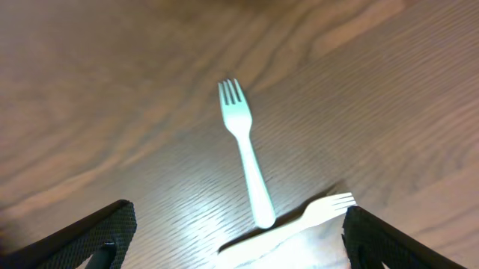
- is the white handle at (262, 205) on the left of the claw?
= Nope.
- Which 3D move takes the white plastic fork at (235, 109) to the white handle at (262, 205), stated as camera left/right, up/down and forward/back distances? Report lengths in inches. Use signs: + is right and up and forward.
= (1.1, -3.8, 0.8)
